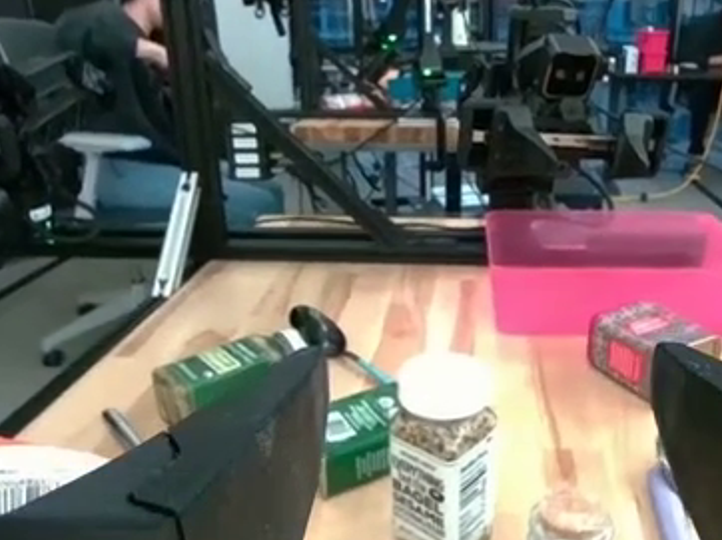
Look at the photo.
How much distance separates the camera from the white-lidded spice jar located at (443, 473)?
12.3 inches
Looking at the white lid located at (443, 377), how wide is it?
1.7 inches
How far from the camera would you say the white lid located at (443, 377) is?
12.6 inches
